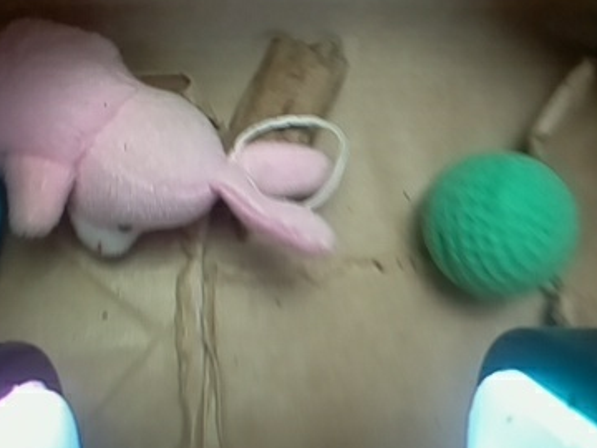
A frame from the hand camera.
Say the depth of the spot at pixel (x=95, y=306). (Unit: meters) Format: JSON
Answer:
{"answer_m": 0.139}
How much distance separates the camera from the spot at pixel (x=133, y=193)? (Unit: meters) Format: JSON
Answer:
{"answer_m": 0.112}
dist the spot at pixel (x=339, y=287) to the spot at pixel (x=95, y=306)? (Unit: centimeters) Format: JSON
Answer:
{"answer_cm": 6.7}
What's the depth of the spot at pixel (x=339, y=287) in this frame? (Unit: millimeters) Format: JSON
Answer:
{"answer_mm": 160}
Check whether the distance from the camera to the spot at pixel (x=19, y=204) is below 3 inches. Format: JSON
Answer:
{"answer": false}
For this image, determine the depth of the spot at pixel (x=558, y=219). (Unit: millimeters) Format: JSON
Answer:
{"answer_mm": 140}
